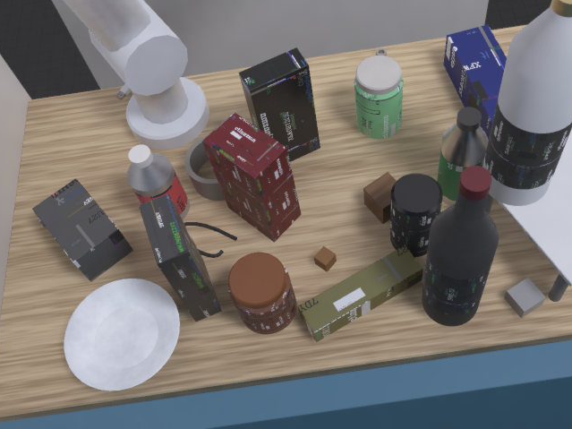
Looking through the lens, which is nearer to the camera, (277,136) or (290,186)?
(290,186)

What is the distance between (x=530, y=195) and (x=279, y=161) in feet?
1.048

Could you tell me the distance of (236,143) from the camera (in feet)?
2.825

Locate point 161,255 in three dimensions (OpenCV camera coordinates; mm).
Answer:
(-143, 47, 778)

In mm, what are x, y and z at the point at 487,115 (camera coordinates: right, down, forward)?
(293, -145, 961)

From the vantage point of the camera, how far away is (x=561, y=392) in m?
0.390

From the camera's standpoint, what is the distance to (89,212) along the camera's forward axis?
96.4cm

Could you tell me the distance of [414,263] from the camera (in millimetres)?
890

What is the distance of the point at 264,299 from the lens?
0.823 meters

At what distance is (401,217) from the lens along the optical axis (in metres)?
0.850

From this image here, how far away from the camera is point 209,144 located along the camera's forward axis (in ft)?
2.840

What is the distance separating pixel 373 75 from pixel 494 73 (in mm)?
193

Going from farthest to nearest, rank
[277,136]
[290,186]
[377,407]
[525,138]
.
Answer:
1. [277,136]
2. [290,186]
3. [525,138]
4. [377,407]

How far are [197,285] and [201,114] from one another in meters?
0.338

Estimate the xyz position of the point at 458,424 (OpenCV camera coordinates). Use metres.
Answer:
(0.113, 0.137, 0.432)

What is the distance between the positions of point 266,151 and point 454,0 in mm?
851

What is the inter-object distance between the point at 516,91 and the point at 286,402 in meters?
0.459

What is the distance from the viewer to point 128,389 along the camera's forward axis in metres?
0.895

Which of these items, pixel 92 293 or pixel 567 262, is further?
pixel 92 293

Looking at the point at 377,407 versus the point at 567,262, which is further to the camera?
the point at 567,262

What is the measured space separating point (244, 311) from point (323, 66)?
489 millimetres

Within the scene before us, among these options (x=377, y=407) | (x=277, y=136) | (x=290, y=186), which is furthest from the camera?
(x=277, y=136)

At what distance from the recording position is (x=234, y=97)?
112.6cm
